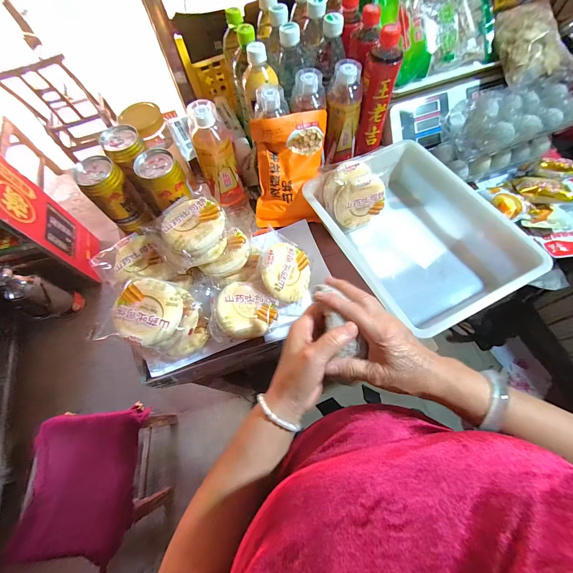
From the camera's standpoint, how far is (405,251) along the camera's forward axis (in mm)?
508

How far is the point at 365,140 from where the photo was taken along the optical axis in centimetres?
59.1

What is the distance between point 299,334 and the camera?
29.6 cm

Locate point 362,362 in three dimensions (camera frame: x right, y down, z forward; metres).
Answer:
(0.079, 0.079, 0.288)

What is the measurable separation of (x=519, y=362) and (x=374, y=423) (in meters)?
1.223

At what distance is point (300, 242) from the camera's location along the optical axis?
1.778 feet

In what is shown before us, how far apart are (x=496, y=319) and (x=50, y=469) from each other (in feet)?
5.302

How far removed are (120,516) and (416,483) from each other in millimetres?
943

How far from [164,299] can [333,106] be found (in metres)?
0.454

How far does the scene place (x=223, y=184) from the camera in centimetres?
54.6

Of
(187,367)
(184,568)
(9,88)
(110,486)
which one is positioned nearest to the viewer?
(184,568)

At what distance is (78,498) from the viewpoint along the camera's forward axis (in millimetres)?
737

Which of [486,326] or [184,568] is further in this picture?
[486,326]

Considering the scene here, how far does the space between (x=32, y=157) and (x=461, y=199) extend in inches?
106.16

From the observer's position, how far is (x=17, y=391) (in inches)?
46.86

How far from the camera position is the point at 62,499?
2.396ft

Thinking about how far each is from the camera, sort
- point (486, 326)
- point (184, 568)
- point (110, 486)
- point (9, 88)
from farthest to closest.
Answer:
point (9, 88)
point (486, 326)
point (110, 486)
point (184, 568)

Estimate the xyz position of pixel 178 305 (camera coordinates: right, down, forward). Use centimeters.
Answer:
(-15.6, 2.7, 40.1)

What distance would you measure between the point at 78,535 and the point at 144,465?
35.3 centimetres

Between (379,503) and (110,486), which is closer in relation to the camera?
(379,503)

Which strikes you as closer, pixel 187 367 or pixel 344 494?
pixel 344 494

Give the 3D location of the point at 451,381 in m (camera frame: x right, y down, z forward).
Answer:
(0.160, 0.092, 0.269)

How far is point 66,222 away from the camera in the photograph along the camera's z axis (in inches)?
55.80
